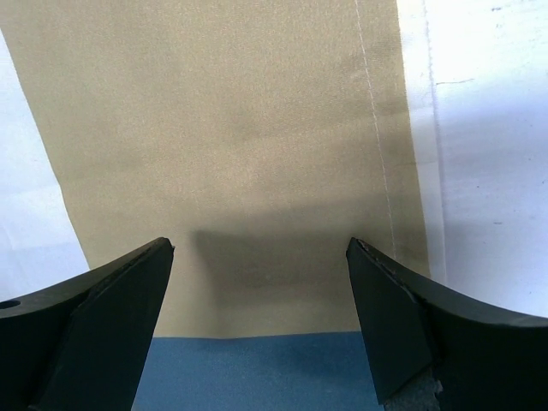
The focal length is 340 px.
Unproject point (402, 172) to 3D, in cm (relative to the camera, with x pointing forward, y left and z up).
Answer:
(13.5, -5.2, 1.5)

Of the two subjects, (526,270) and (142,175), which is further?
(142,175)

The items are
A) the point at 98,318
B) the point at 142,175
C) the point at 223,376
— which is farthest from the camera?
the point at 223,376

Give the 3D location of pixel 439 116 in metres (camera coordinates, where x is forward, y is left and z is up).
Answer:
(0.127, -0.063, 0.036)

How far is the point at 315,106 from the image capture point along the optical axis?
0.449ft

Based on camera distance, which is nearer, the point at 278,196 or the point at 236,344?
the point at 278,196

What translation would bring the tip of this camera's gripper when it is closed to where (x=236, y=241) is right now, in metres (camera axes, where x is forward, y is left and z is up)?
(0.013, 0.012, 0.002)

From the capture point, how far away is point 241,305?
17.2 centimetres

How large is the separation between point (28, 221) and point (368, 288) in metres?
0.19

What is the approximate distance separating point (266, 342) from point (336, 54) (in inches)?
5.50

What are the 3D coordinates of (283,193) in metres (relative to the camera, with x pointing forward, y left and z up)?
(0.150, -0.004, 0.007)

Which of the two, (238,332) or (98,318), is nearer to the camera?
(98,318)

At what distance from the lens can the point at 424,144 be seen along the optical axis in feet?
0.43

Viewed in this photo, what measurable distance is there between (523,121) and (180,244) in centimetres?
15.6

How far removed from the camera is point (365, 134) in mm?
135

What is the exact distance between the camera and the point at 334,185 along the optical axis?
14.4 centimetres

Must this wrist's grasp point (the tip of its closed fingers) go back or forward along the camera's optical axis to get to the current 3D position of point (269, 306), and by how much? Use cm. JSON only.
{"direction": "forward", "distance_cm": 1.9}

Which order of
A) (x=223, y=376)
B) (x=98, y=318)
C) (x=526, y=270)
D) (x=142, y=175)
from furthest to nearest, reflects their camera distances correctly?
1. (x=223, y=376)
2. (x=142, y=175)
3. (x=526, y=270)
4. (x=98, y=318)

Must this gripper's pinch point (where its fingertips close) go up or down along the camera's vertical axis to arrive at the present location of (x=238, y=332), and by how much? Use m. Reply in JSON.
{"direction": "down", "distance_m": 0.048}

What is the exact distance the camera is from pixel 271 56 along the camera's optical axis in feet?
0.45

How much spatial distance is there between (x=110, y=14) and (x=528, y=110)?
17.4 centimetres

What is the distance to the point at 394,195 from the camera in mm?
139

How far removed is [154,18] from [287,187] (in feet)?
0.30

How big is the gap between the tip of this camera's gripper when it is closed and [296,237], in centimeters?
1.8

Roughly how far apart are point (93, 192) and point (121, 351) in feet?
0.34

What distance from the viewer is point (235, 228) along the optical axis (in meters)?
0.16

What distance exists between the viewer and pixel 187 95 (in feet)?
0.49
